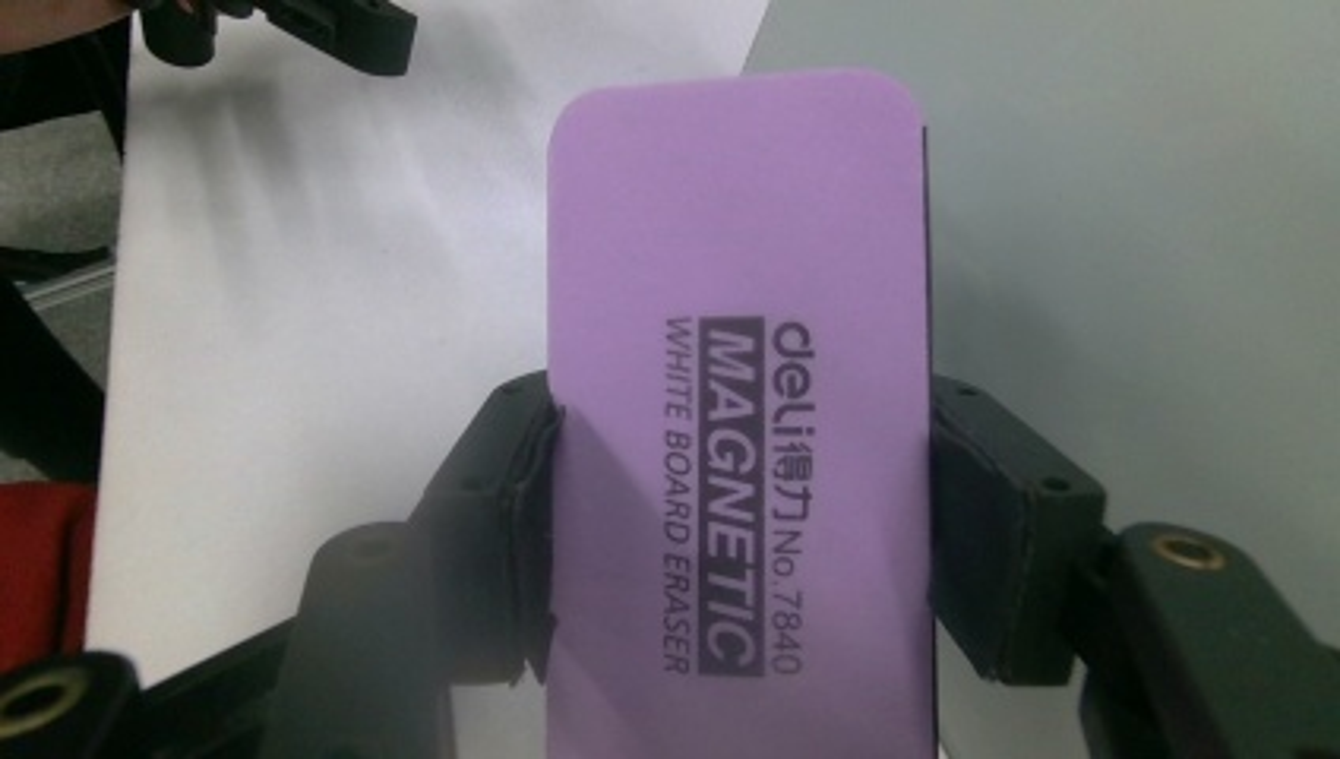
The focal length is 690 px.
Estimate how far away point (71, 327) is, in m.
1.102
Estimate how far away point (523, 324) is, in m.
0.222
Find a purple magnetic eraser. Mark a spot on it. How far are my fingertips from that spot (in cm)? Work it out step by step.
Where the fingertips would meet: at (722, 431), depth: about 11.2 cm
Purple magnetic eraser: at (741, 371), depth: about 8.8 cm
Forward = object depth - fingertip depth = 8.8 - 11.2 = -2.4 cm
Right of the fingertips: about 0.0 cm
Down from the fingertips: about -0.9 cm
Straight-line distance = sqrt(forward^2 + right^2 + down^2) = sqrt((-2.4)^2 + 0.0^2 + (-0.9)^2) = 2.6 cm
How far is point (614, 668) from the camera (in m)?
0.089
